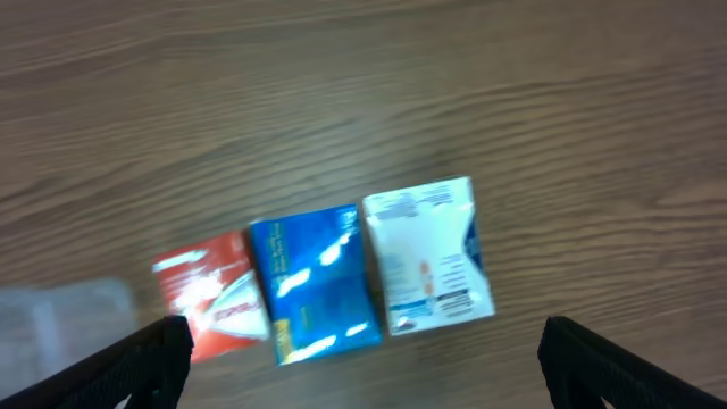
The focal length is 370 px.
the red box seen at (x=202, y=272) forward separation from fingertips along the gripper's pointing direction	16.4cm.
fingertips to the blue box seen at (x=309, y=249)	19.4cm.
the red box seen at (x=202, y=272) L-R distance from jaws	Left by 12.3cm.
